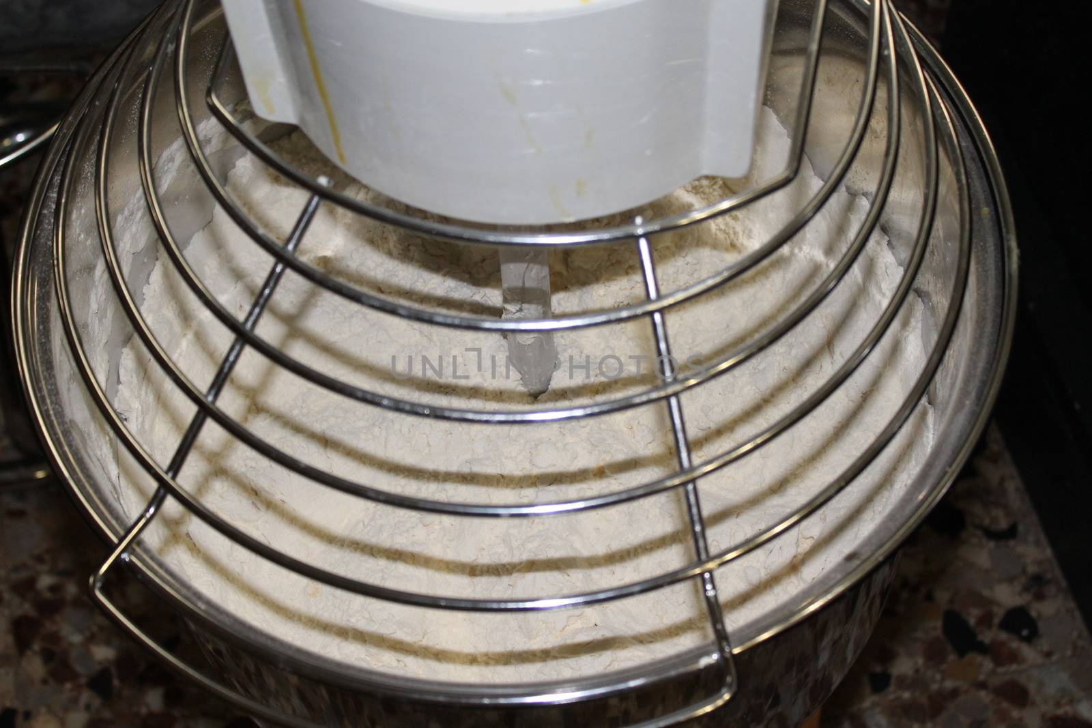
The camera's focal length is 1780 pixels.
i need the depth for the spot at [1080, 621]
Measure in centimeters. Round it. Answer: about 98cm
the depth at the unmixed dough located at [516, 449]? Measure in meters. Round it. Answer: about 0.77m
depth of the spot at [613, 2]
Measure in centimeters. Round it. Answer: about 55cm
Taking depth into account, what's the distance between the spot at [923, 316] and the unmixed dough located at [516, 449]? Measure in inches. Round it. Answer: about 7in
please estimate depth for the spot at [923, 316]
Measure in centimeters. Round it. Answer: about 77cm
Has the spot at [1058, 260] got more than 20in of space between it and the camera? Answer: yes
